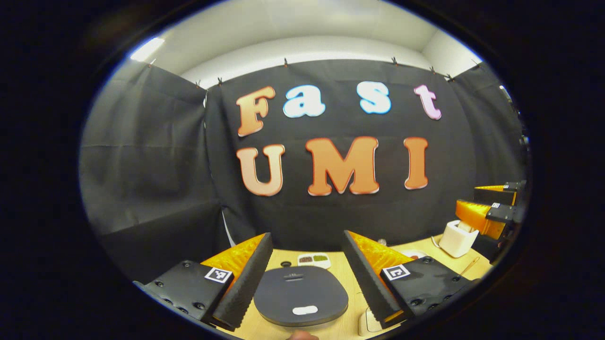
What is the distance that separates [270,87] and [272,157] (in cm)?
54.6

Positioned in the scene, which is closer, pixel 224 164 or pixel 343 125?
pixel 343 125

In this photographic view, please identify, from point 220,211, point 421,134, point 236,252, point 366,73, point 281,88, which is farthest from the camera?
point 220,211

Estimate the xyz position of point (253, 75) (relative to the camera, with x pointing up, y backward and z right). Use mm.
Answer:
(833, -892, -372)

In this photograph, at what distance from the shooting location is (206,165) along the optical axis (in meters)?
0.922

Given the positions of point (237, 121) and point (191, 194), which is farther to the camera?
point (237, 121)

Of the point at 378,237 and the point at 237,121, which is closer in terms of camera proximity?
the point at 378,237

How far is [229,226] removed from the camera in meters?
0.970

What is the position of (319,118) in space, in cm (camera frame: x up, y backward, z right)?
(31.6, -75.1, 9.2)

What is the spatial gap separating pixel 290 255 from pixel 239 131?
928 mm

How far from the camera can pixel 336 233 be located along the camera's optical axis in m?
0.733

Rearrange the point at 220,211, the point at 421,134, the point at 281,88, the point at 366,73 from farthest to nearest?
1. the point at 220,211
2. the point at 281,88
3. the point at 366,73
4. the point at 421,134

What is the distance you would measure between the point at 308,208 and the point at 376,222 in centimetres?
37.2

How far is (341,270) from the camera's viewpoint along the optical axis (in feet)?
1.697

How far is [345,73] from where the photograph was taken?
695 millimetres

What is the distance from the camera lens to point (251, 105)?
0.890m

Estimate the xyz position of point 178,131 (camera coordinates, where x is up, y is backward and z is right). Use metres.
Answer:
(0.285, -0.687, -0.774)

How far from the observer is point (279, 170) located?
0.831 m

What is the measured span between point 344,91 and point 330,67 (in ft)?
0.801

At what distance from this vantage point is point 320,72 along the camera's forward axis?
29.03 inches

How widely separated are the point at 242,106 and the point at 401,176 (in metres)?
1.093

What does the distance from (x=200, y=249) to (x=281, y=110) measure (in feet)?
3.617

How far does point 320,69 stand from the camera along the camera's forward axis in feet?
2.413
